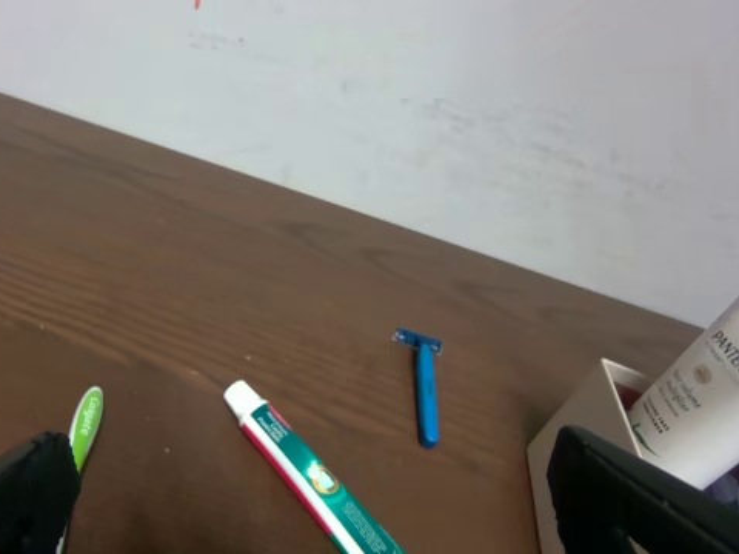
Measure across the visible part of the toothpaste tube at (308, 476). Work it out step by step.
Real span ≈ 2.0 cm
Endpoints: (294, 490), (322, 464)
Apparent span = √((322 - 294)² + (490 - 464)²) = 38 px
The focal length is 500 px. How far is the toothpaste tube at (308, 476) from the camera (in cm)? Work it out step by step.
Depth = focal length · real span / apparent span = 500 · 2.0 / 38 = 26.3 cm
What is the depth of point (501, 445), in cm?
35.3
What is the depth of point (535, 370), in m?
0.445
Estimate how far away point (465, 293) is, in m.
0.524
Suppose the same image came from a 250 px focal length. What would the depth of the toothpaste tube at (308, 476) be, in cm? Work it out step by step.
Depth = focal length · real span / apparent span = 250 · 2.0 / 38 = 13.2 cm
